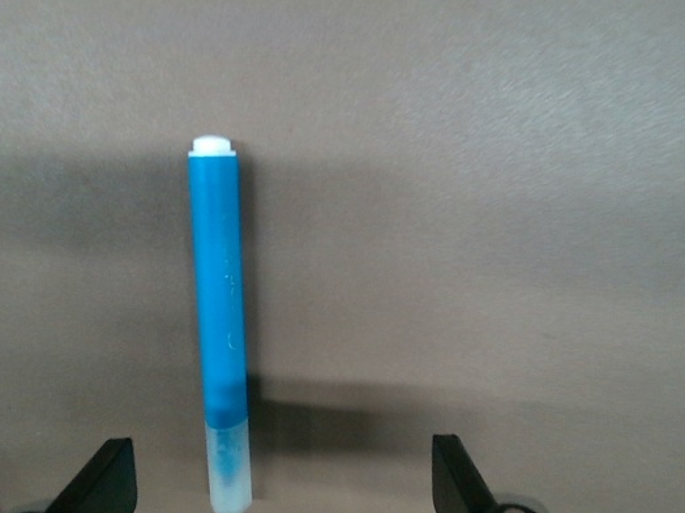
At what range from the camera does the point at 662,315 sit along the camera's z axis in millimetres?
172

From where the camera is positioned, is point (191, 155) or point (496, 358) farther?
point (496, 358)

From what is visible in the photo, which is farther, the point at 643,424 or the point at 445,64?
the point at 643,424

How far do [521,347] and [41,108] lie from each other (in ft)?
0.598

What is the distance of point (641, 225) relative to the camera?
0.548 ft

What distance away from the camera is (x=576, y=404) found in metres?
0.179

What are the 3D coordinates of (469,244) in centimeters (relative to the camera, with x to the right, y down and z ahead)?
(4.2, -0.4, 16.9)

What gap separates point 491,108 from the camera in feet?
0.529

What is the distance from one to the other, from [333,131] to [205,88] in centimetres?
4.4

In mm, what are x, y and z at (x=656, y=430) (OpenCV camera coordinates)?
(110, 61, 180)

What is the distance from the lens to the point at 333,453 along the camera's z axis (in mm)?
185

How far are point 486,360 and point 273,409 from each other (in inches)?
3.06

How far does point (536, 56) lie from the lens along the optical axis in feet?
0.519

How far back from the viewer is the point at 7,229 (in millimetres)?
173

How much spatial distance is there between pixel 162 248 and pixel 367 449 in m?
0.103

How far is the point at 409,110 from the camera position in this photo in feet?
0.531

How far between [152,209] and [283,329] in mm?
62

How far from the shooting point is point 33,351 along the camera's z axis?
18.1 cm

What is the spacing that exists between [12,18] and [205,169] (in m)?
0.083

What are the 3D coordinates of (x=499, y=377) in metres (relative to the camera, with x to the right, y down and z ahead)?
(0.054, 0.042, 0.178)

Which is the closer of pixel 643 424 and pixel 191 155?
pixel 191 155
